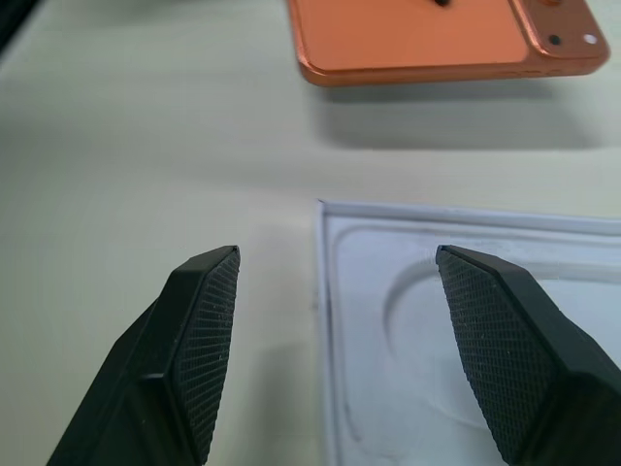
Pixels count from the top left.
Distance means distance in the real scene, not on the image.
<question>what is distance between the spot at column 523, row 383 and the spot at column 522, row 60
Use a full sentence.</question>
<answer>The estimated distance from the spot at column 522, row 60 to the spot at column 523, row 383 is 0.179 m.</answer>
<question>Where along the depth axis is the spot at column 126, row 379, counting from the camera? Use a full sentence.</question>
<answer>The spot at column 126, row 379 is at a depth of 0.057 m.</answer>
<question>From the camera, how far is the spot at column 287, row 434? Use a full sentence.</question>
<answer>From where the picture was taken, the spot at column 287, row 434 is about 0.113 m away.</answer>
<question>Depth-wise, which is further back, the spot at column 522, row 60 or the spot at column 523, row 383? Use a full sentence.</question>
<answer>Between the spot at column 522, row 60 and the spot at column 523, row 383, the one lying at greater depth is the spot at column 522, row 60.</answer>
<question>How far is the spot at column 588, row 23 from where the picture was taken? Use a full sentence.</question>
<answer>In this image, the depth of the spot at column 588, row 23 is roughly 0.196 m.</answer>
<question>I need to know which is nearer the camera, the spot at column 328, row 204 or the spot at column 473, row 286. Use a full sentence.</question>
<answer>In this photo, of the spot at column 328, row 204 and the spot at column 473, row 286, the one closer to the camera is the spot at column 473, row 286.</answer>
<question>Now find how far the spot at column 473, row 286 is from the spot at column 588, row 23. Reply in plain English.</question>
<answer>Straight-line distance, the spot at column 588, row 23 to the spot at column 473, row 286: 0.198 m.</answer>
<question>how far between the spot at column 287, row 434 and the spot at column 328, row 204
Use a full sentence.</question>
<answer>The distance of the spot at column 287, row 434 from the spot at column 328, row 204 is about 0.090 m.</answer>
